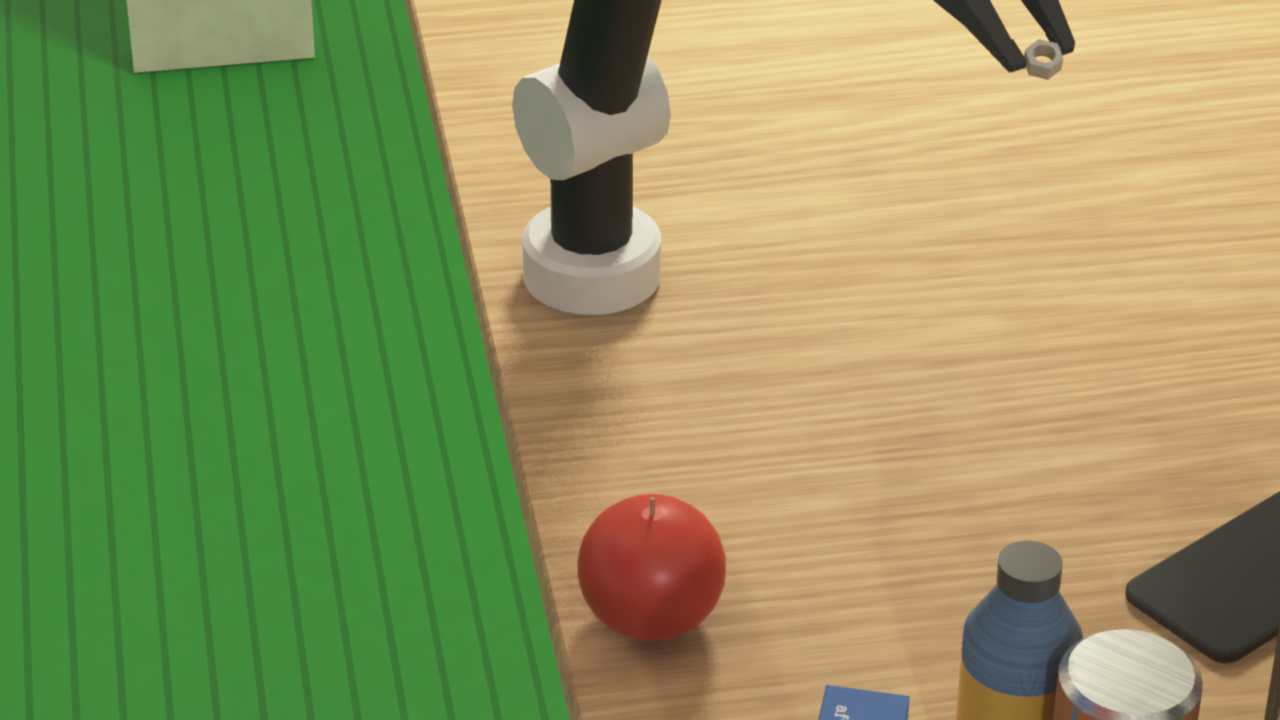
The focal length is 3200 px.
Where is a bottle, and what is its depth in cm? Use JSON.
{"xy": [1016, 639], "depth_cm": 149.6}
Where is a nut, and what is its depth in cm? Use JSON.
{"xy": [1043, 67], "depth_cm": 149.0}
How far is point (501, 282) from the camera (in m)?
1.932
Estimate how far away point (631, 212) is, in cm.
190.1
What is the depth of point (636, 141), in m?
1.855
